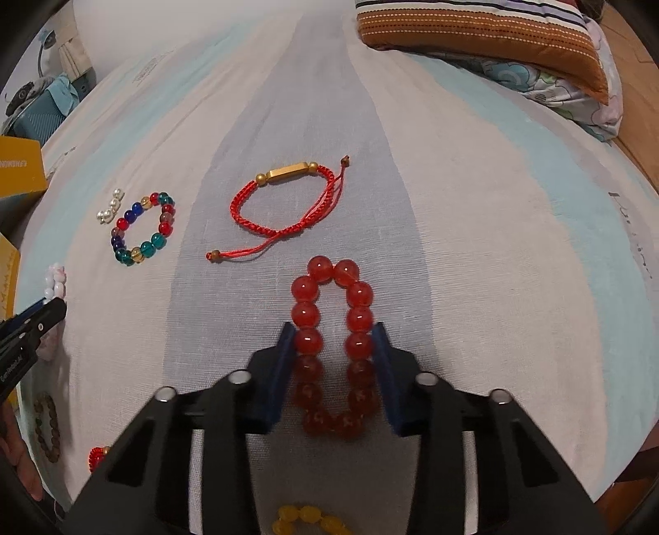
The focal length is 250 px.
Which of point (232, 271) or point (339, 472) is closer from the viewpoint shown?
point (339, 472)

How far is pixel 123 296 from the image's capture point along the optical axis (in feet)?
0.398

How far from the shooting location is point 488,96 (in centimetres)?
30.9

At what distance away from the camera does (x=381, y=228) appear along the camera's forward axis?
14.7cm

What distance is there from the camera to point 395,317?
4.78 inches

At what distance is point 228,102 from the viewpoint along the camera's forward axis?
255 millimetres

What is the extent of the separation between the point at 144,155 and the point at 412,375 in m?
0.311

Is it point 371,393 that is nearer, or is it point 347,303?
point 371,393

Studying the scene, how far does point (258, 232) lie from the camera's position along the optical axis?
14.0 cm

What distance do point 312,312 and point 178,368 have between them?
0.078 m

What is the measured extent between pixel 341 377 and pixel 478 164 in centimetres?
20.2

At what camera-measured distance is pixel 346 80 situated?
0.944 ft

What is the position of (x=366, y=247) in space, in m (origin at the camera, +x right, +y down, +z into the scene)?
(0.017, -0.011, 0.140)

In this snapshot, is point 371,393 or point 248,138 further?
point 248,138

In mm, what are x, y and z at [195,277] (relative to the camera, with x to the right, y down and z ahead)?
(-81, 6, 129)

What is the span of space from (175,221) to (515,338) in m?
0.228

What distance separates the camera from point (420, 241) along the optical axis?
5.62 inches

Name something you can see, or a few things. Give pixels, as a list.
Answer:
- brown bead bracelet (47, 428)
- red bead bracelet (321, 265)
- multicoloured bead bracelet (142, 231)
- red cord bracelet (284, 205)
